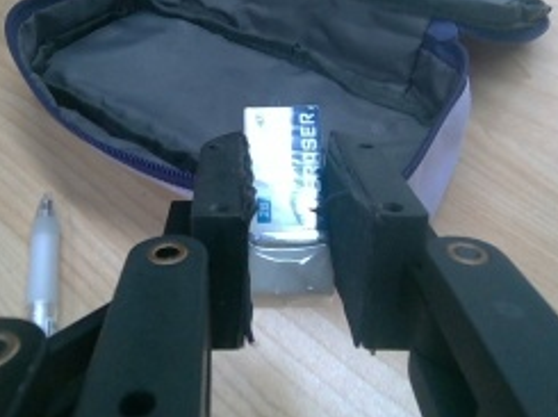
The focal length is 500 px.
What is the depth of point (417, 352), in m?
0.07
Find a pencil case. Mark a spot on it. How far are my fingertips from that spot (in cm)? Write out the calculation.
Where the fingertips would meet: at (284, 174), depth ≈ 11.2 cm
Pencil case: at (288, 17), depth ≈ 27.5 cm
Ahead = object depth - fingertip depth = 27.5 - 11.2 = 16.3 cm
Right of the fingertips ≈ 1.5 cm
Down from the fingertips ≈ -7.8 cm
Total distance = √(ahead² + right² + down²) = √(16.3² + 1.5² + (-7.8)²) = 18.1 cm
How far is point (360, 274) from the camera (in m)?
0.08
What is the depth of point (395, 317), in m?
0.08
